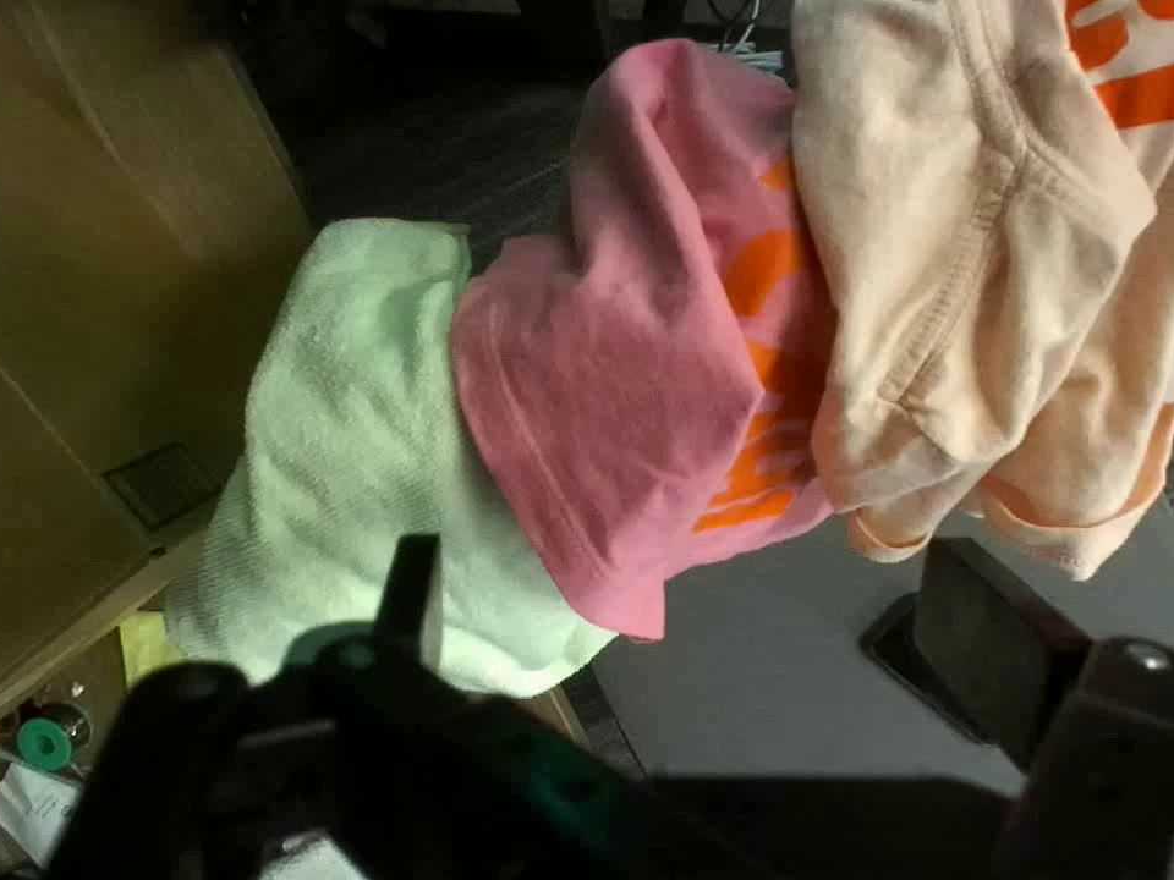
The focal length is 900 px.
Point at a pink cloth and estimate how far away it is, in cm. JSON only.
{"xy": [643, 322], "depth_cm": 25.7}
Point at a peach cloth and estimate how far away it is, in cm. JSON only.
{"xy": [1046, 138], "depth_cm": 21.6}
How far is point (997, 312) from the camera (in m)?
0.229
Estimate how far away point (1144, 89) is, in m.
0.209
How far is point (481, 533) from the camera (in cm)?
29.3
